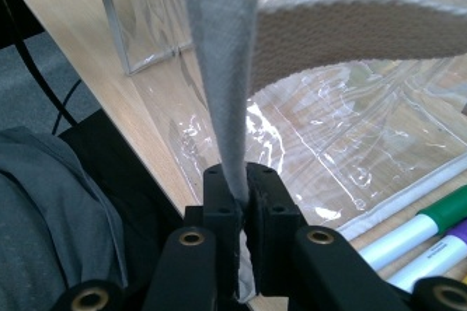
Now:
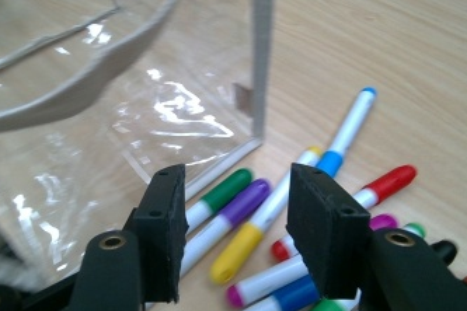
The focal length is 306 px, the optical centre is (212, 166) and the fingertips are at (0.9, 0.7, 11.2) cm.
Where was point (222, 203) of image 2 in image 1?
[453, 221]
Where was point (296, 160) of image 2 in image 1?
out of view
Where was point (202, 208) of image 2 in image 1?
[428, 223]
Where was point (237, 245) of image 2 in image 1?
out of view
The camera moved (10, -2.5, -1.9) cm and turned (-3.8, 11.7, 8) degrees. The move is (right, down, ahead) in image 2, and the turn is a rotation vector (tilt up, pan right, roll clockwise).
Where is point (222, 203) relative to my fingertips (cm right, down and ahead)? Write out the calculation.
In image 1: (453, 221)
Lens distortion: small
Without the rotation = (453, 221) rotated by (3.8, -11.7, -8) degrees = (367, 169)
Disparity in x = 367 − 222 = 145 px
Pixels from centre = 367 − 212 = 155 px
Depth = (focal length × move right − pixels from centre × move ahead) ÷ disparity = (306 × 10 − 155 × (-1.9)) ÷ 145 = (3060 − (-294.5)) ÷ 145 = 3354.5 ÷ 145 = 23.1 cm
Right of the camera = (x − centre x) × depth ÷ focal length = (222 − 212) × 23.1 ÷ 306 = 0.8 cm
Down from the camera = (y − centre y) × depth ÷ focal length = (203 − 166) × 23.1 ÷ 306 = 2.8 cm
Offset = (right, down, depth) − fingertips = (0.8, 2.8, 23.1) − (0.9, 0.7, 11.2) = (-0.1, 2.1, 11.9) cm
Between the fingers? no
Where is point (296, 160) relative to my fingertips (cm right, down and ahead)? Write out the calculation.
In image 1: out of view, so can't triangulate
Depth by eye ≈ 26.2 cm
Right of the camera = (x − centre x) × depth ÷ focal length = (296 − 212) × 26.2 ÷ 306 = 7.2 cm
Down from the camera = (y − centre y) × depth ÷ focal length = (160 − 166) × 26.2 ÷ 306 = -0.5 cm
Offset = (right, down, depth) − fingertips = (7.2, -0.5, 26.2) − (0.9, 0.7, 11.2) = (6.3, -1.2, 15.0) cm
Between the fingers? no
